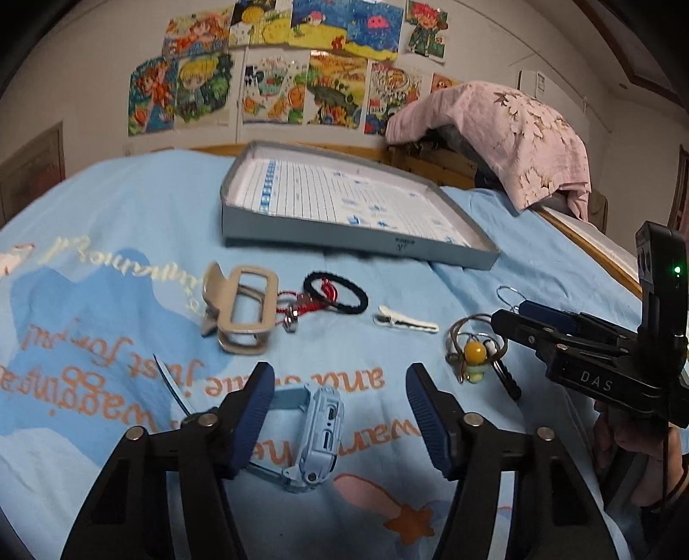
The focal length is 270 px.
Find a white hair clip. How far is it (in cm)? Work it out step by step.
Pixel: (405, 323)
Edge pixels: (374, 314), (437, 324)
Size in the image = sqrt((437 - 374)^2 + (324 - 314)^2) = 64 px
Actual size: about 5.4 cm
Depth = focal length * actual size / size in the image = 270 * 5.4 / 64 = 22.8 cm
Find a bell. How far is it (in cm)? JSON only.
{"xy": [290, 321], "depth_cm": 19.3}
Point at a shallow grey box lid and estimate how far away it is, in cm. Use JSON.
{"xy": [345, 241], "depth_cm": 25.7}
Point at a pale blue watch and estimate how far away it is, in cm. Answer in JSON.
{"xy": [317, 435], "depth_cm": 10.2}
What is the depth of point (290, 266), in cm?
24.5
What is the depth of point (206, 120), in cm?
82.9
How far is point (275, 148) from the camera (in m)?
0.38
